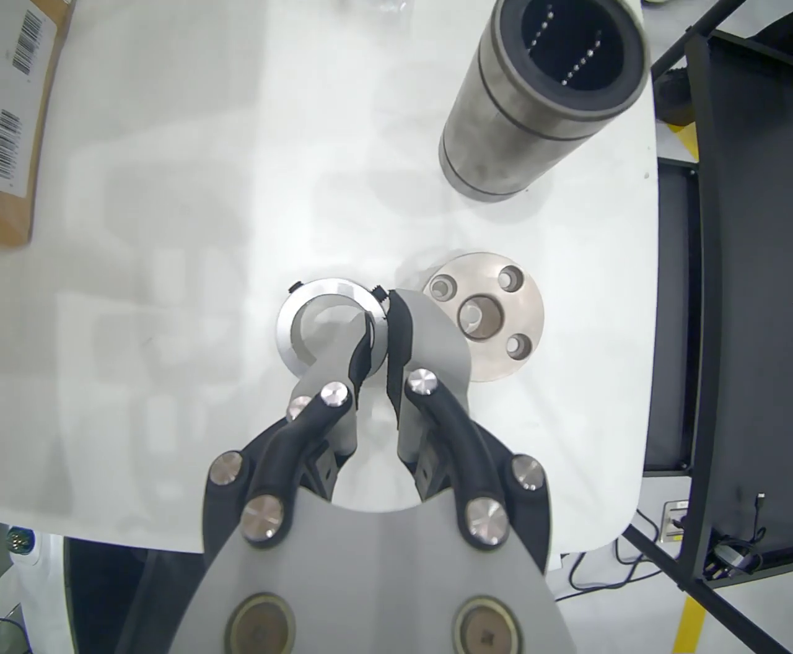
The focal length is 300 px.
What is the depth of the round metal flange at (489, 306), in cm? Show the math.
True size ≈ 5.5 cm
Endpoints: (462, 256), (522, 365)
Size in the image = √((522 − 462)² + (365 − 256)²) = 124 px
Distance from the camera = focal length × true size ÷ size in the image = 300 × 5.5 ÷ 124 = 13.3 cm
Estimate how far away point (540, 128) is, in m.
0.087
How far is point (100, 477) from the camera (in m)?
0.149
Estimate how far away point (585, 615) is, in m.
0.746
